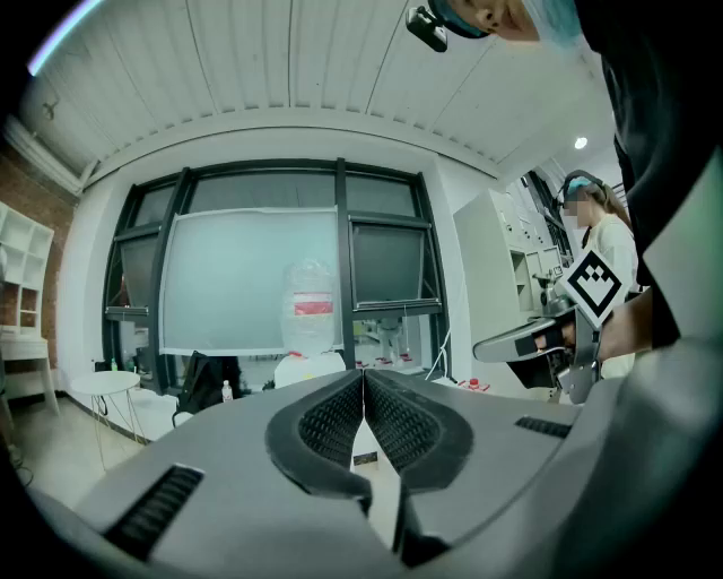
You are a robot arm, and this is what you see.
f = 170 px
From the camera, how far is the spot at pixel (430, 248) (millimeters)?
1733 mm from the camera.

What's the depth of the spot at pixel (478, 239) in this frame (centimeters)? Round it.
It's roughly 122 cm from the lens.

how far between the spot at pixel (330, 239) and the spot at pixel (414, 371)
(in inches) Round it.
About 66 in.

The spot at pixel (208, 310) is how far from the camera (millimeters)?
About 1224 mm.

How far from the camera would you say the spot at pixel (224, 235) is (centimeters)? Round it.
Around 134 cm.

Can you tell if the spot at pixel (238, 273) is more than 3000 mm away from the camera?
No.

